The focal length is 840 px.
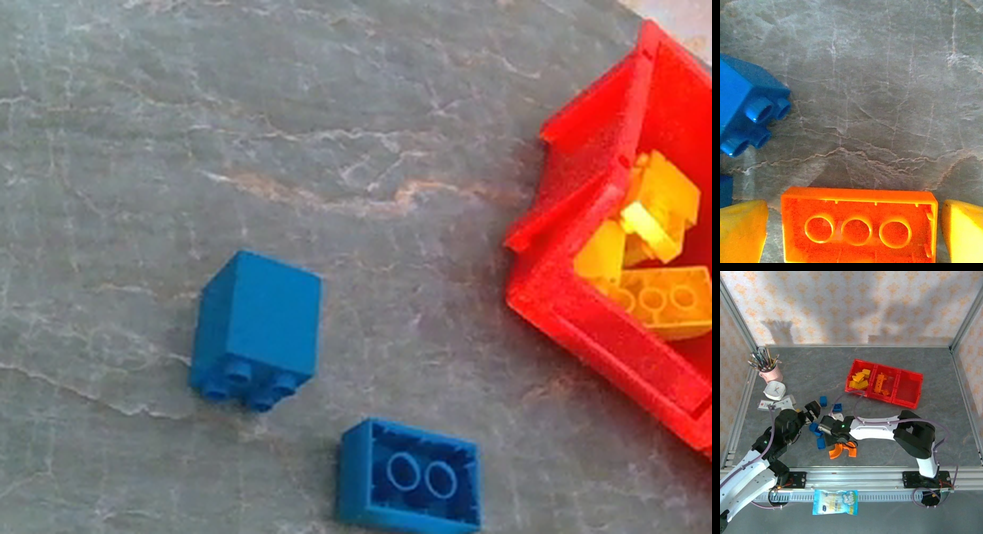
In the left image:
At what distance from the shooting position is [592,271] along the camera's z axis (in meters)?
0.368

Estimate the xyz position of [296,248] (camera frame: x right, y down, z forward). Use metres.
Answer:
(-0.023, -0.008, 0.337)

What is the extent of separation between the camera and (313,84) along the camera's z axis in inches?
15.13

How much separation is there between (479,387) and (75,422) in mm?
168

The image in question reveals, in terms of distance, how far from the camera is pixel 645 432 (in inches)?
15.76

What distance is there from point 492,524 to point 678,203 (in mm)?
217

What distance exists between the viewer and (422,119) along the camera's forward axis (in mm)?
416

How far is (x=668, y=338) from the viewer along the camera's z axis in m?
0.412

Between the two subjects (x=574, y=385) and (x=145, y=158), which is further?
(x=574, y=385)

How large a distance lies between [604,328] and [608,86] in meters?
0.132

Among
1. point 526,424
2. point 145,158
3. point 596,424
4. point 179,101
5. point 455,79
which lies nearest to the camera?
point 145,158

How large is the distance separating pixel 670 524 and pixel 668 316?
9.9cm

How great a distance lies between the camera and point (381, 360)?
1.094 feet

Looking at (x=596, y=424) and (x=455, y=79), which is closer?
(x=596, y=424)

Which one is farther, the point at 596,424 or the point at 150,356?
the point at 596,424

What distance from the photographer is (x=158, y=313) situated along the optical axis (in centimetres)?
29.0

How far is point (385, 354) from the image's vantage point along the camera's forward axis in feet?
1.102

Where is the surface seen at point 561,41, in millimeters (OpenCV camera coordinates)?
(133, -146, 531)

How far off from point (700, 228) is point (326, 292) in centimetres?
25.2

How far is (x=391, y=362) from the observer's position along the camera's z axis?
336 millimetres

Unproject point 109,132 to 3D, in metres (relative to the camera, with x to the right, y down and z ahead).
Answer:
(-0.091, -0.050, 0.313)

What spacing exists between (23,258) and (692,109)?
344mm

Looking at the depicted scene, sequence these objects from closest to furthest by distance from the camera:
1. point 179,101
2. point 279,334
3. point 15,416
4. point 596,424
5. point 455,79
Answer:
point 15,416 → point 279,334 → point 179,101 → point 596,424 → point 455,79
